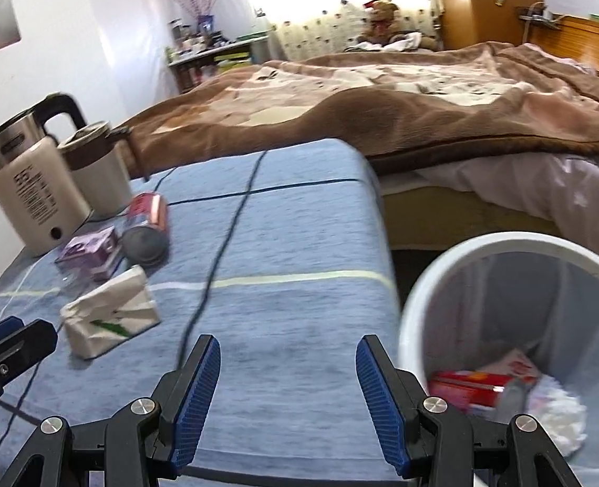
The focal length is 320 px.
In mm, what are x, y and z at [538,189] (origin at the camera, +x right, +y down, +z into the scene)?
(466, -113, 500)

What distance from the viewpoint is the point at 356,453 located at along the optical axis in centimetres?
14.2

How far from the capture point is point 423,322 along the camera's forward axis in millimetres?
199

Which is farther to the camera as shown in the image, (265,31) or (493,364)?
(265,31)

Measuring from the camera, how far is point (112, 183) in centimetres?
41.5

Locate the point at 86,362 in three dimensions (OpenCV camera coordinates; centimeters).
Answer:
(-18.0, 9.9, 21.7)

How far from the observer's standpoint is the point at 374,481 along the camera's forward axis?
0.420ft

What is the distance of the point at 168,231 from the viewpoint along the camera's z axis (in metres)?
0.316

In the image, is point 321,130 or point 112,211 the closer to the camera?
point 112,211

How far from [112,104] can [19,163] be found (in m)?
1.649

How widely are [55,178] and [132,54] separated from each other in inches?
77.09

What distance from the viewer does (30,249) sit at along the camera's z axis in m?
0.395

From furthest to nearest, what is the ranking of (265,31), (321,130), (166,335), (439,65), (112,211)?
(265,31)
(439,65)
(321,130)
(112,211)
(166,335)

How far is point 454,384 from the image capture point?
21.3 centimetres

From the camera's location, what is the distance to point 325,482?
13.2 cm

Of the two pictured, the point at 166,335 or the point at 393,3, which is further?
the point at 393,3

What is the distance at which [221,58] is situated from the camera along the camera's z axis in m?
2.168

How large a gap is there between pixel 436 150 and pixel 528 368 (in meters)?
0.397

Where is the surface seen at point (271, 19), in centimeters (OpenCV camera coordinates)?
(-20.5, -187.3, 221.9)

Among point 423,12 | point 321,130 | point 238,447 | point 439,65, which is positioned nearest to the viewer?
point 238,447

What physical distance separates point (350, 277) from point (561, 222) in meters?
0.581

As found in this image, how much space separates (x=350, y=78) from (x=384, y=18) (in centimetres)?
150.0

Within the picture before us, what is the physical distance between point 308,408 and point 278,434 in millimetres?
23
